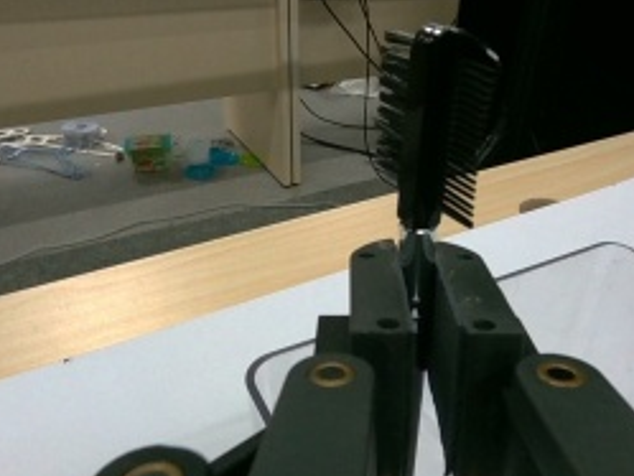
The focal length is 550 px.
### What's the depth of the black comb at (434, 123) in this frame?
roughly 10.3 centimeters

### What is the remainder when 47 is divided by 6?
The remainder is 5.

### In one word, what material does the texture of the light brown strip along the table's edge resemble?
Wood

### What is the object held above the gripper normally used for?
It is normally used for grooming hair.

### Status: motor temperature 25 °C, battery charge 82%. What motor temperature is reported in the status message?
The reported motor temperature is 25 °C.

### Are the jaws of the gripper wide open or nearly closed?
Nearly closed

